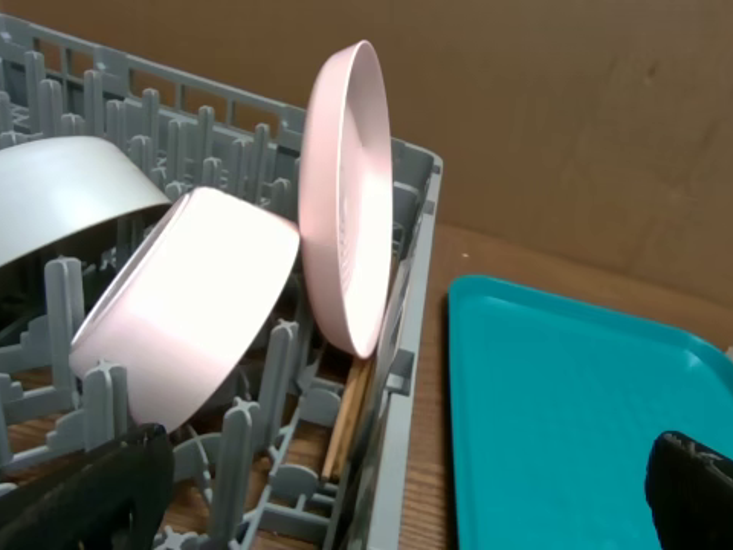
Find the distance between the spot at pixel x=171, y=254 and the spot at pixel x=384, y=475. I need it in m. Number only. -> 0.115
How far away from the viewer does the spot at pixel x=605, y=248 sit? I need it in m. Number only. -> 0.612
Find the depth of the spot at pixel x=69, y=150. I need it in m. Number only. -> 0.246
